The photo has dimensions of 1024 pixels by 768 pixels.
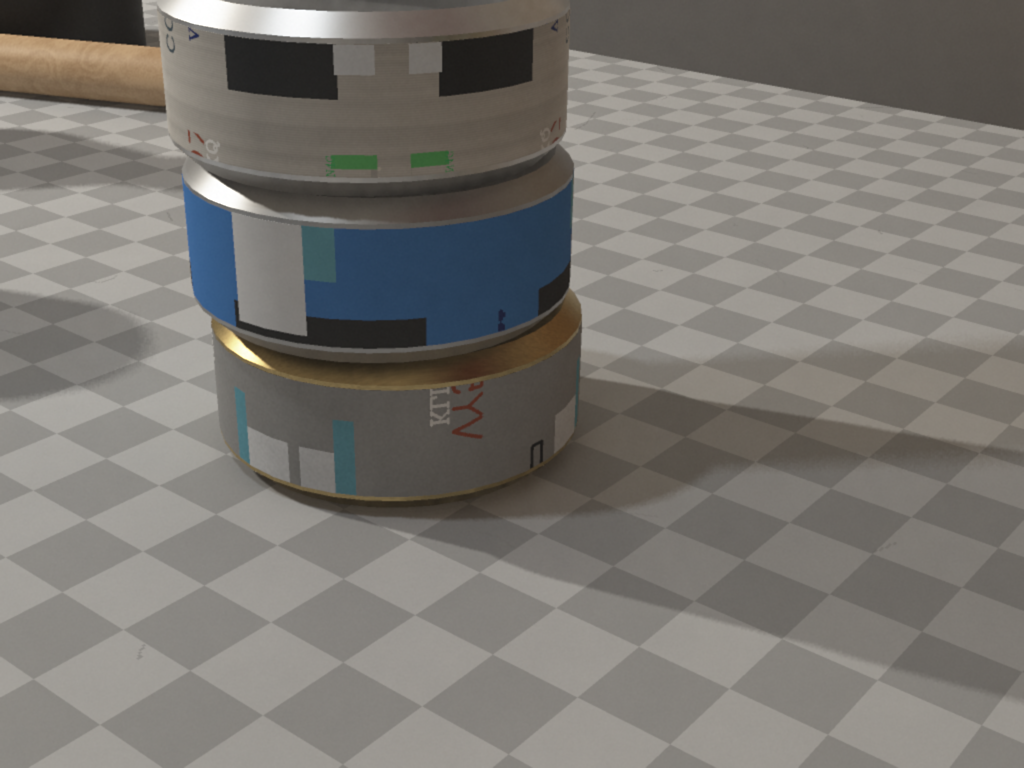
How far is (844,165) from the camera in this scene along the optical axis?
1.763 feet

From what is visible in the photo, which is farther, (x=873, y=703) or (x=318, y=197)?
(x=318, y=197)

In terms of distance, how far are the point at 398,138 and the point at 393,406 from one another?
0.184 feet

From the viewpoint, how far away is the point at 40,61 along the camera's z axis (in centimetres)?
59.9

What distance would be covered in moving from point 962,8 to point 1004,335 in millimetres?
2926

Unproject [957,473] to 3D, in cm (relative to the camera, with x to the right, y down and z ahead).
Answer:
(10.2, 2.0, 31.3)

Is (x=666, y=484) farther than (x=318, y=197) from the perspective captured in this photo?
Yes

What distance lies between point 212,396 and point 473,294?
0.099 metres

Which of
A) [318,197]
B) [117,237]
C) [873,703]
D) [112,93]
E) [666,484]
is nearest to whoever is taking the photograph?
[873,703]

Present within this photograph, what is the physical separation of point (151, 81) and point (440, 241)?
1.193 feet

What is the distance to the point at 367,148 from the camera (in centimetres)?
25.6

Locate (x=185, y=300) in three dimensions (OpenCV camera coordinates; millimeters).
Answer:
(-95, -24, 400)

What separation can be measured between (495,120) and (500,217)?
19 millimetres

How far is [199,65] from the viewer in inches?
10.25

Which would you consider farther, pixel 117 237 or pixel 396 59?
pixel 117 237

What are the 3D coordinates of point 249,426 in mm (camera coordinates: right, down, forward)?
(-57, 9, 296)

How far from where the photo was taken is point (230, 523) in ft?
0.947

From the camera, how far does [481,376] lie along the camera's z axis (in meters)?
0.283

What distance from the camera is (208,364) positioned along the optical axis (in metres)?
0.360

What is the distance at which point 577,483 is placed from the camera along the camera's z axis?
1.005 ft

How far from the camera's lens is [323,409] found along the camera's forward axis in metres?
0.283

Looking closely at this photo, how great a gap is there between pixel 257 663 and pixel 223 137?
0.099 metres

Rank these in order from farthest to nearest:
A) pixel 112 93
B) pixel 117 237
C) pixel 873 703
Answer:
pixel 112 93 > pixel 117 237 > pixel 873 703
